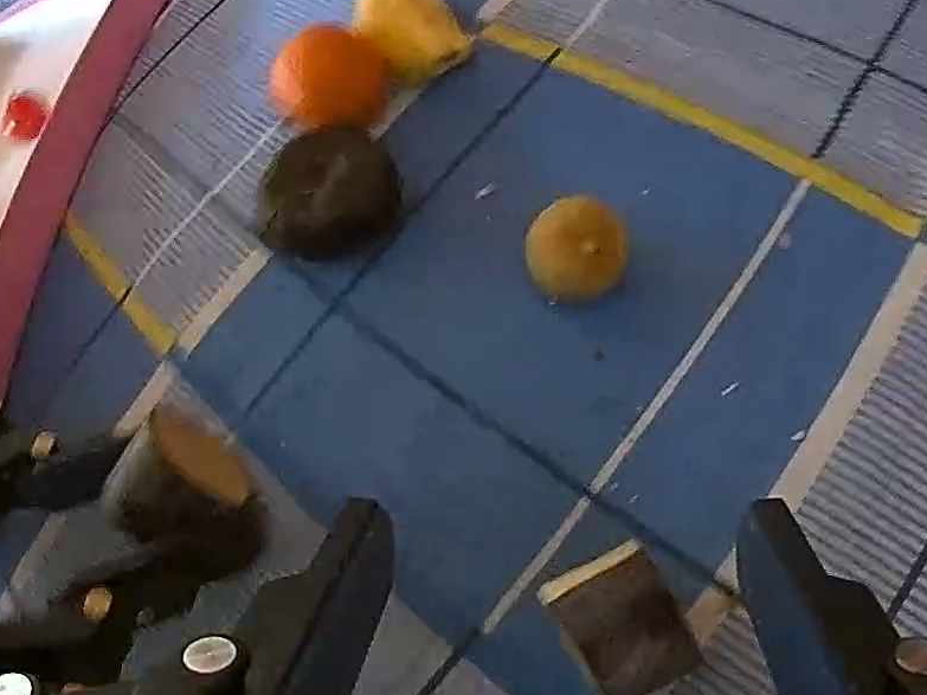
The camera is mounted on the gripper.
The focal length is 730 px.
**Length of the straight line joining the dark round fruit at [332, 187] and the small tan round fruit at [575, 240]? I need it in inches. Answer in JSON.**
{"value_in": 3}

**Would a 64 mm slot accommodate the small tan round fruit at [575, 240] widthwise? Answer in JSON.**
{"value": true}

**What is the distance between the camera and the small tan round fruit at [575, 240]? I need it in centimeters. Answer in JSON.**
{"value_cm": 18}

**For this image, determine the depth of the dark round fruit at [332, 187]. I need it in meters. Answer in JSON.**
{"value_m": 0.20}

